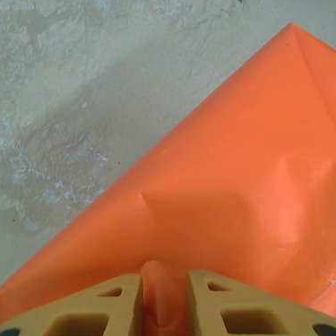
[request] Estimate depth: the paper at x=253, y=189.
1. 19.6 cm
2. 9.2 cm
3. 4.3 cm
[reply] 2. 9.2 cm
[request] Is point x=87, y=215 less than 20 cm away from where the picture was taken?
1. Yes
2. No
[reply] 1. Yes
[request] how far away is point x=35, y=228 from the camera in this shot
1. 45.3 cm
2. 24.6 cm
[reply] 2. 24.6 cm
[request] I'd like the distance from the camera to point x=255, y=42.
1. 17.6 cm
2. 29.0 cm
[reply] 2. 29.0 cm
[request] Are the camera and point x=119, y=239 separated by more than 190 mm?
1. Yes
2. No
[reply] 2. No
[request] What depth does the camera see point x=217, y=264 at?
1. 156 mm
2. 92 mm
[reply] 2. 92 mm
